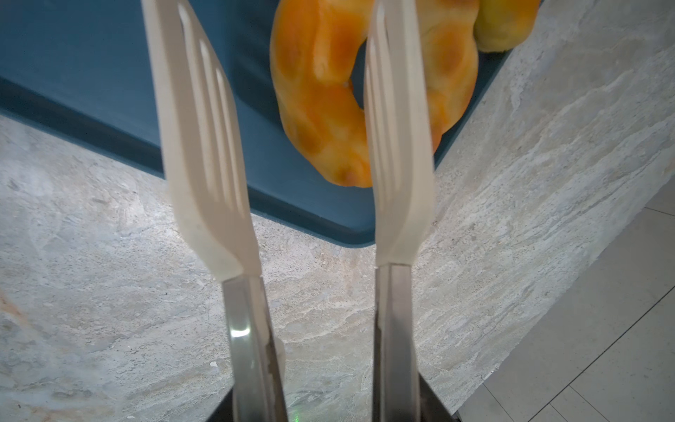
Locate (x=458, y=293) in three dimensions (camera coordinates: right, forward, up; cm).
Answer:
(14.1, 24.8, -6.5)

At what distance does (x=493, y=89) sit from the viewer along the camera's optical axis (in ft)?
0.524

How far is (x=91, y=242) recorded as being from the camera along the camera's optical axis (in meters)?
0.136

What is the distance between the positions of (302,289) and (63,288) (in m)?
0.149

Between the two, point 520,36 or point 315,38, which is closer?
point 315,38

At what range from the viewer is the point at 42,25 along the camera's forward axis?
0.312 ft

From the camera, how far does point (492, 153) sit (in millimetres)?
182

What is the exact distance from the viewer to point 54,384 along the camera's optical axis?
169 mm

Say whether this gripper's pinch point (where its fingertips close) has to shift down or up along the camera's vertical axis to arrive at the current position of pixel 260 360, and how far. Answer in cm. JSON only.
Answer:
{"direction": "up", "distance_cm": 2.0}

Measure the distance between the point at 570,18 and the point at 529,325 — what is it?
323 mm

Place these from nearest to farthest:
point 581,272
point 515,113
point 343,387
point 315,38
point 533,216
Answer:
1. point 315,38
2. point 515,113
3. point 533,216
4. point 343,387
5. point 581,272

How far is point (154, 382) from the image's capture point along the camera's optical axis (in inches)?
7.55

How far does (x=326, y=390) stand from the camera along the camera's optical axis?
0.260 metres

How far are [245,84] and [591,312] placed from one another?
0.487 m

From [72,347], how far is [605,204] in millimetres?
483

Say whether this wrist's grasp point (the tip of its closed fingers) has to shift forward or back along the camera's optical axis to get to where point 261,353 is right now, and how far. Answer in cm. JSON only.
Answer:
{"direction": "back", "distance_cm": 3.5}

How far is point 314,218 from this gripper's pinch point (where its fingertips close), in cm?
8.7

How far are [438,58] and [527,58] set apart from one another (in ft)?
0.314

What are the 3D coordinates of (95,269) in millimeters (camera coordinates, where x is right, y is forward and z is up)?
(-139, 143, -23)

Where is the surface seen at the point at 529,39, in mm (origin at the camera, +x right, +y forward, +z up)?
(130, 152, 113)

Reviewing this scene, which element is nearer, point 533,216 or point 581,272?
point 533,216

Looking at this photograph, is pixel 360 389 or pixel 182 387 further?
pixel 360 389

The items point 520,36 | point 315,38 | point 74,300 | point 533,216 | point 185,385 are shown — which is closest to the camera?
point 315,38

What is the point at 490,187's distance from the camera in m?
0.197

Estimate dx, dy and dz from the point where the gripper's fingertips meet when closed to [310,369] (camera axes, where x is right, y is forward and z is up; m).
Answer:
(-0.013, 0.143, -0.082)

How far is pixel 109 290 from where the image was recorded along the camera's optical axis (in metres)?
0.150

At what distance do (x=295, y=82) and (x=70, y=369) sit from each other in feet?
0.774
